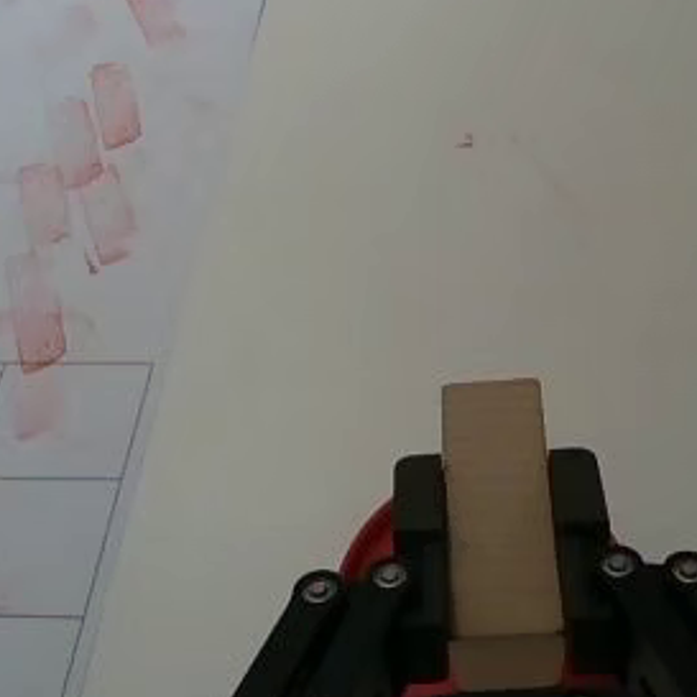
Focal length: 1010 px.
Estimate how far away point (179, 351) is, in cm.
26.9
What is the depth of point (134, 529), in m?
0.24
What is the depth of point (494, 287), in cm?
27.9
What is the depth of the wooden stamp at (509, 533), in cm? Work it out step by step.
Real size ≈ 1.7 cm
Endpoints: (448, 536), (555, 532)
Apparent size = √((555 − 448)² + (536 − 532)²) = 107 px
Depth = focal length × real size / apparent size = 1010 × 1.7 / 107 = 16.0 cm
